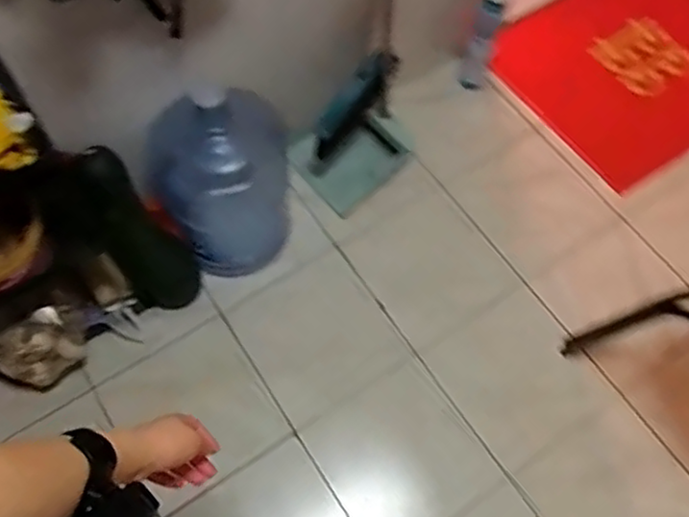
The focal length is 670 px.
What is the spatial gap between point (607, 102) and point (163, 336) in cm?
120.1

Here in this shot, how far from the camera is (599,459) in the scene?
1.32 m

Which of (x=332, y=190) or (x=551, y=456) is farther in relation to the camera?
(x=332, y=190)

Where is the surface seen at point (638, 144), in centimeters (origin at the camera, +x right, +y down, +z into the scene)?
(71.4, -27.8, 166.3)

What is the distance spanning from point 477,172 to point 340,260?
406 mm

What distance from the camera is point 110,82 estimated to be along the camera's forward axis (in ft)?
3.63

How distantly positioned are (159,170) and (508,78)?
0.86 m

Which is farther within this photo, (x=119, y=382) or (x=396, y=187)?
(x=396, y=187)

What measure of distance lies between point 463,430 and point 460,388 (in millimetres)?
82

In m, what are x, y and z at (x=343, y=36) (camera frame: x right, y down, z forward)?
(-0.002, -0.420, 1.265)

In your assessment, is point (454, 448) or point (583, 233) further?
point (583, 233)

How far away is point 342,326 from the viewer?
4.721 ft

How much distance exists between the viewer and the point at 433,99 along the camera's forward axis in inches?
66.05

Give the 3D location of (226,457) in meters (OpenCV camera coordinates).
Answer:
(-0.230, 0.386, 1.298)

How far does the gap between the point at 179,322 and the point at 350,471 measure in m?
0.46

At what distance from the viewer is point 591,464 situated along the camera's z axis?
1319mm

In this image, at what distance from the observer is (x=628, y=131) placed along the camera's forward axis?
166.9cm

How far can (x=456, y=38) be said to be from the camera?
1594mm

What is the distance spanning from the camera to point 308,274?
1478 millimetres

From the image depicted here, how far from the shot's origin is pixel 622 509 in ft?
4.19

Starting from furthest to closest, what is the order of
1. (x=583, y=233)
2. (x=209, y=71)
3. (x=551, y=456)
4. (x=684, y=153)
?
1. (x=684, y=153)
2. (x=583, y=233)
3. (x=551, y=456)
4. (x=209, y=71)

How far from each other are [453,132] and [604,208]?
393mm

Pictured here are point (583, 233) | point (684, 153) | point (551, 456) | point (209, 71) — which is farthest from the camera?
point (684, 153)
